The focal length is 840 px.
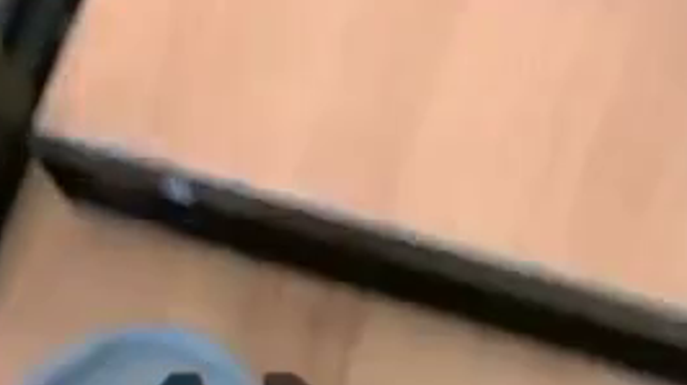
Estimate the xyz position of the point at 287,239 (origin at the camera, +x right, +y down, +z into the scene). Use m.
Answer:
(-0.013, 0.010, 0.189)

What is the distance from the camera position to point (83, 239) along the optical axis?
211 millimetres

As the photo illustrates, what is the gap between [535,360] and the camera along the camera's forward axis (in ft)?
0.66

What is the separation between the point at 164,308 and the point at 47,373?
34 mm

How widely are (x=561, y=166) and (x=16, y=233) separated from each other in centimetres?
13.3

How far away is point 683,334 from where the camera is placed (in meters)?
0.17

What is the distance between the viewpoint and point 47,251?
0.687ft

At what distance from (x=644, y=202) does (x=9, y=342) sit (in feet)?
0.48

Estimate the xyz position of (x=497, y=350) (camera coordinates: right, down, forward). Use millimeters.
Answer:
(34, 37, 202)

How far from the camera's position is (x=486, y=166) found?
17.1cm

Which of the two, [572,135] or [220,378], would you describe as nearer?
[572,135]

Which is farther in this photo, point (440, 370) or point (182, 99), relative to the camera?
point (440, 370)

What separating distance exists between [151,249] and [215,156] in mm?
49

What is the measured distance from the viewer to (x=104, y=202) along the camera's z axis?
205 mm

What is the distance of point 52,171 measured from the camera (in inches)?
7.66

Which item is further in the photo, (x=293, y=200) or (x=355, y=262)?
(x=355, y=262)

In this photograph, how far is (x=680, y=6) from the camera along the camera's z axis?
18.2cm

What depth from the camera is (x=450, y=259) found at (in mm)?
169

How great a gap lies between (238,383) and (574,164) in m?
0.09

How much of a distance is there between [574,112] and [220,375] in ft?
0.32

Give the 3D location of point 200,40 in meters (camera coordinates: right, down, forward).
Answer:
(-0.031, -0.033, 0.181)
